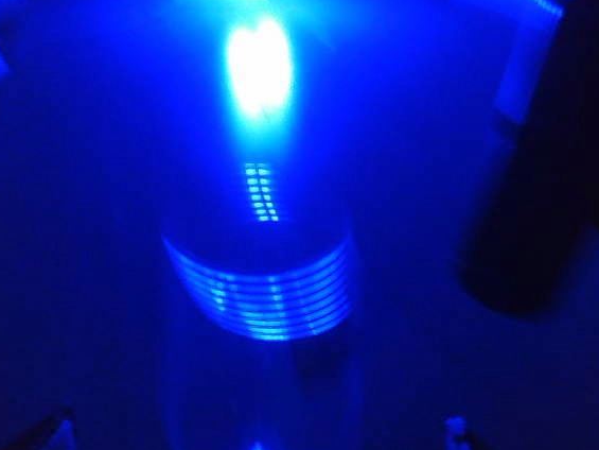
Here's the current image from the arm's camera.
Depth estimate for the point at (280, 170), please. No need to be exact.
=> 66 cm
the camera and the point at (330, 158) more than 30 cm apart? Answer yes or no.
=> yes
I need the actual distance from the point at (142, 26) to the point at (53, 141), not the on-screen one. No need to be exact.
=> 67 cm
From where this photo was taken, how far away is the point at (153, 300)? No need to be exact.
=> 45 cm
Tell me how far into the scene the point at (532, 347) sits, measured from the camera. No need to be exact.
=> 41 cm
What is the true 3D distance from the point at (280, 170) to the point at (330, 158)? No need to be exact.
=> 8 cm
